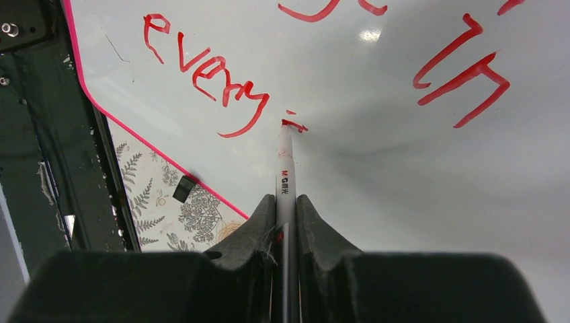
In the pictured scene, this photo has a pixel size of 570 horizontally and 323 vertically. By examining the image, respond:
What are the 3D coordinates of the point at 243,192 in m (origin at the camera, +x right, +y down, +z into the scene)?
(-0.038, 0.024, 0.253)

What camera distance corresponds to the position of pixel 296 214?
131 millimetres

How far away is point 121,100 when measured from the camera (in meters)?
0.25

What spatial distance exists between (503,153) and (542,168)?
17 mm

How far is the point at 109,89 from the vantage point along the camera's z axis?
0.25m

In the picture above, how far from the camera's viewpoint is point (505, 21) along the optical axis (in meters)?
0.11

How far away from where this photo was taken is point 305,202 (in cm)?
12.9

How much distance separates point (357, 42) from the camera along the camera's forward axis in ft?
0.44

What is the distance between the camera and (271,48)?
156mm

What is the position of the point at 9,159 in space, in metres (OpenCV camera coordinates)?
(-0.308, -0.006, 0.318)

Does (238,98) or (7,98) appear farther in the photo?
(7,98)

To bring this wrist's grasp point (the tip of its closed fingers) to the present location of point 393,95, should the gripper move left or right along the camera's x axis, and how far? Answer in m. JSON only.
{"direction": "right", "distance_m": 0.053}

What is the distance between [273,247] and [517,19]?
0.12 m

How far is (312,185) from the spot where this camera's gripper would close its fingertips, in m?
0.06

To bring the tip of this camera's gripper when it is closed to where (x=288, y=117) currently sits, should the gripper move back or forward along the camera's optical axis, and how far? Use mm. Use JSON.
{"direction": "forward", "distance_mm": 31}

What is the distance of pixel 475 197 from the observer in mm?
155

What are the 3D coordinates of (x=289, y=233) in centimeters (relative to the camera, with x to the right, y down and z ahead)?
(0.1, 2.9, 12.1)

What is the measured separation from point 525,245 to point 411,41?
0.13 meters

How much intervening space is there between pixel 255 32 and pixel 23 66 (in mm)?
312

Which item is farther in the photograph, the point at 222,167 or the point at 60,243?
the point at 60,243

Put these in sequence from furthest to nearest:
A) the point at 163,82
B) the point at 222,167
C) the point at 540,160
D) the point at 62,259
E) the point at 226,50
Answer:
the point at 222,167 → the point at 163,82 → the point at 226,50 → the point at 540,160 → the point at 62,259

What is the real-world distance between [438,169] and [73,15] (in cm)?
26.8

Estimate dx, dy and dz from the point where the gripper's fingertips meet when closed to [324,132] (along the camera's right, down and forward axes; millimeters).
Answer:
(23, -37, 26)

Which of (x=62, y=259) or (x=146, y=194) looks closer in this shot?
(x=62, y=259)

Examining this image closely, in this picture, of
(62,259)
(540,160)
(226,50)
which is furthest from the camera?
(226,50)

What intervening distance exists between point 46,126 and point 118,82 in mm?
150

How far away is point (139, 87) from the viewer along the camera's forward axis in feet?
0.75
